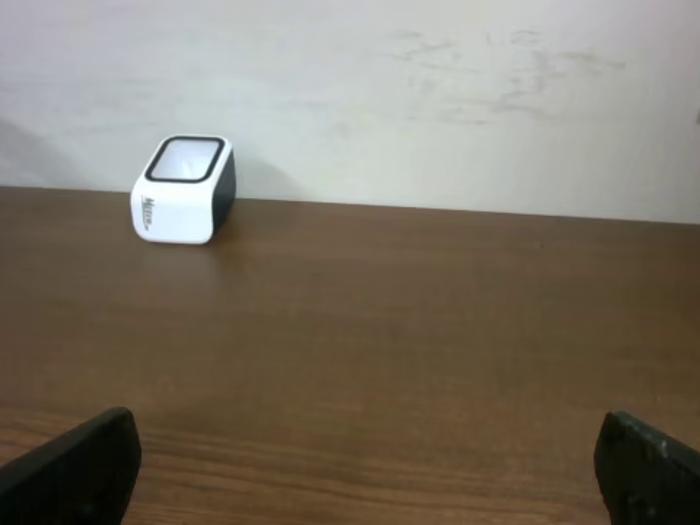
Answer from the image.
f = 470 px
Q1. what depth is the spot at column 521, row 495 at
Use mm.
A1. 264

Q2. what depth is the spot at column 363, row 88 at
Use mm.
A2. 563

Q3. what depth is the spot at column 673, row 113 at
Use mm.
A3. 534

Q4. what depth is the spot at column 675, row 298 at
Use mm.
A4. 440

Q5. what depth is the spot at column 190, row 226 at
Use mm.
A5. 514

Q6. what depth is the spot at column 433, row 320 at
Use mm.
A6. 408

